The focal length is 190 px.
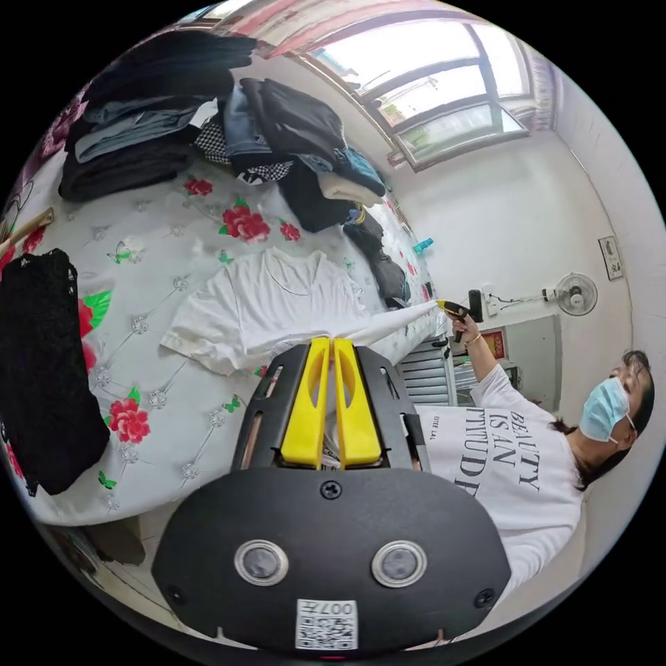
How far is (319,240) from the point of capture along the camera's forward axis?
2.135ft

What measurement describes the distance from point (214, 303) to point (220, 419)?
227 millimetres

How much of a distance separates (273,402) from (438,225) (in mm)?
2248

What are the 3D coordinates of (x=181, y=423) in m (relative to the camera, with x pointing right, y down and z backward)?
(-0.264, 0.146, -0.254)

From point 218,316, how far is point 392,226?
62.46 inches

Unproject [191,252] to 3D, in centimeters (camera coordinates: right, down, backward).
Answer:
(-30.0, -17.9, -32.1)

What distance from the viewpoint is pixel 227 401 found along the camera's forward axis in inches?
13.01

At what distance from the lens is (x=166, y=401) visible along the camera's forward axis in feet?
0.806

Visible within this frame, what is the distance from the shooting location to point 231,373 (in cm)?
35.1

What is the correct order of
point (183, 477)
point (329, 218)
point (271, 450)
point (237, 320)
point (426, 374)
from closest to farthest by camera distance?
point (271, 450)
point (183, 477)
point (237, 320)
point (329, 218)
point (426, 374)

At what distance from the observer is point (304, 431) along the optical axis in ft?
0.224

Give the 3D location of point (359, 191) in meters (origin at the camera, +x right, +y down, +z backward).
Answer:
(0.084, -0.511, -0.563)

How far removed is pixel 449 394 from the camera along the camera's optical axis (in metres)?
1.849

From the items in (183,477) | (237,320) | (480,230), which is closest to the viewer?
(183,477)

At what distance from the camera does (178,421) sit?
251 millimetres

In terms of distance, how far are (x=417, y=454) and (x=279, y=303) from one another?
0.460 meters

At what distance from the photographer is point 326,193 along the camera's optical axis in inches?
21.74

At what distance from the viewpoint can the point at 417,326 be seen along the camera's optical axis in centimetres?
127.0

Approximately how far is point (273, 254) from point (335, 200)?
0.319 meters

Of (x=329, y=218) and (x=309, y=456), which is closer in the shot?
(x=309, y=456)

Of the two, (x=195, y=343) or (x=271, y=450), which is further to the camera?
(x=195, y=343)

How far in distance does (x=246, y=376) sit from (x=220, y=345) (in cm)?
8.3

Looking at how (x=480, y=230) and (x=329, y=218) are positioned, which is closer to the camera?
(x=329, y=218)
